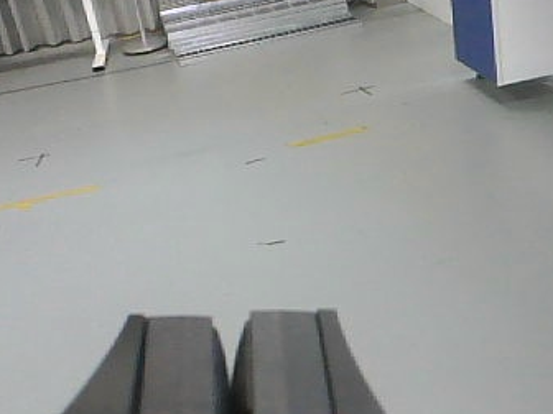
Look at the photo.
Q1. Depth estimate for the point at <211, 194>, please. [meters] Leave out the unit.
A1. 2.518

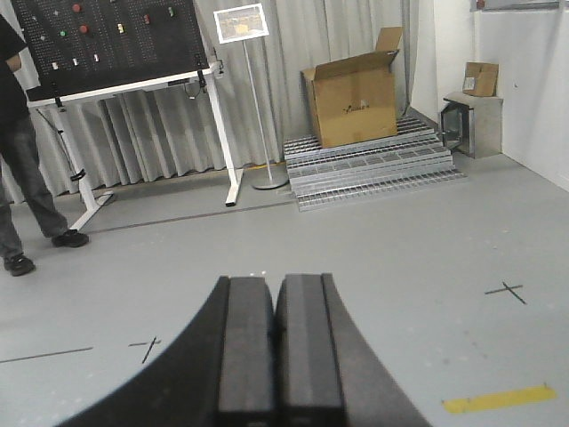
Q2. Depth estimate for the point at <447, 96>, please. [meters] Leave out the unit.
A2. 2.999

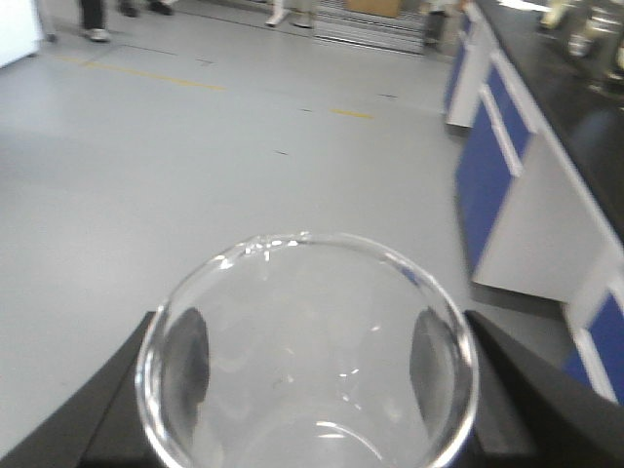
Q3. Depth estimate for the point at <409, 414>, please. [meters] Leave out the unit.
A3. 0.108

